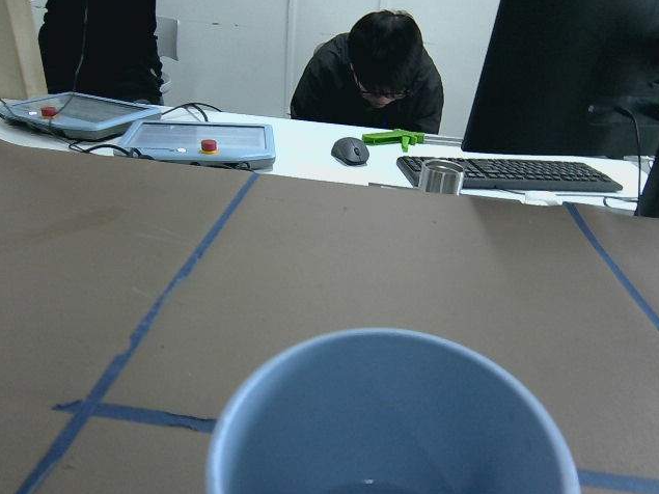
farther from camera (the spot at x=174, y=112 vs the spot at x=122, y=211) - the spot at x=174, y=112
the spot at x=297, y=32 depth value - 91.1 inches
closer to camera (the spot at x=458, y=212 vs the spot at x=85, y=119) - the spot at x=458, y=212
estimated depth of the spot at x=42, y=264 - 15.9 inches
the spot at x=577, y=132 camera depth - 26.8 inches
